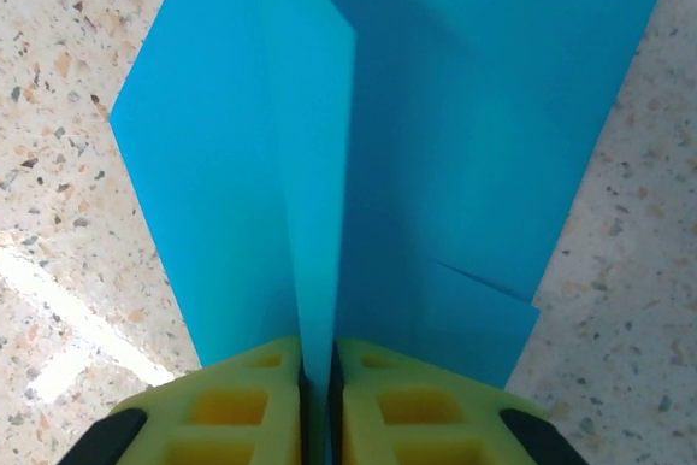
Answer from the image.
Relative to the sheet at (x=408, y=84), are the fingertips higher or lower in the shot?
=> lower
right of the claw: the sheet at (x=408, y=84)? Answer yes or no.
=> yes
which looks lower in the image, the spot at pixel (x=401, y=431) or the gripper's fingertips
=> the spot at pixel (x=401, y=431)
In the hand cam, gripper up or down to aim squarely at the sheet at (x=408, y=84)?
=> up
